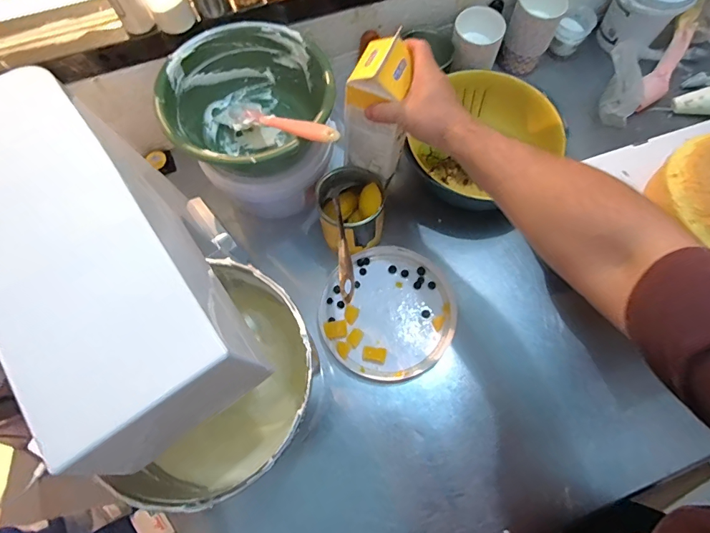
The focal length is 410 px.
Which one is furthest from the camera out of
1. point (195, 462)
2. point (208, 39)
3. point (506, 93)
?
point (506, 93)

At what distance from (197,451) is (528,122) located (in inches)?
27.45

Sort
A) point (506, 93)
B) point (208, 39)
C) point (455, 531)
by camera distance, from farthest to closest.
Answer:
point (506, 93) > point (208, 39) > point (455, 531)

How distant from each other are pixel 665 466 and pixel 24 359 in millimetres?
722

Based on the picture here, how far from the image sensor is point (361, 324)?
62.5 centimetres

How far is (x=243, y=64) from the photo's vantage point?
624mm

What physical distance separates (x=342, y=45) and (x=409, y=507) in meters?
0.706

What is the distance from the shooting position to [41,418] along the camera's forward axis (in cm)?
27.1

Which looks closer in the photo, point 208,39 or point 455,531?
point 455,531

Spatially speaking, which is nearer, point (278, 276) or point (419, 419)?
point (419, 419)

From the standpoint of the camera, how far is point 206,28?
23.63 inches

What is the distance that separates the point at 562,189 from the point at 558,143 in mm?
372

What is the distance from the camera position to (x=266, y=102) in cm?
64.4

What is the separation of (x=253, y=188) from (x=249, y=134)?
8.8 centimetres

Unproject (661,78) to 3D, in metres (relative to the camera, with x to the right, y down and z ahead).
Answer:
(0.581, -0.355, 0.748)

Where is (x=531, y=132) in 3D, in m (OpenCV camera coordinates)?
(0.309, -0.234, 0.700)

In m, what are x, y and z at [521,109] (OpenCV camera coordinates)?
(0.286, -0.268, 0.689)

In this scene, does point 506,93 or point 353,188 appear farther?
point 506,93

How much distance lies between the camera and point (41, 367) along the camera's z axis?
0.958 feet

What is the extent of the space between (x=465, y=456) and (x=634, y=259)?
14.27 inches

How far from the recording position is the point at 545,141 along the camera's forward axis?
2.257 feet

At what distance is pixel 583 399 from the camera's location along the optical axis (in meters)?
0.579

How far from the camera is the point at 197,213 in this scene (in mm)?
586
